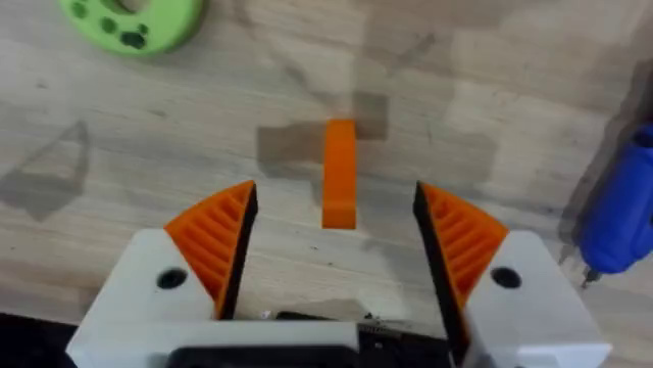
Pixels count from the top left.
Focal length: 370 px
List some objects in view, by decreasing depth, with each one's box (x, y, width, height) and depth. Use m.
1. blue electric screwdriver: [579, 125, 74, 163], 0.279 m
2. green ring: [59, 0, 145, 55], 0.236 m
3. orange block: [322, 120, 34, 109], 0.207 m

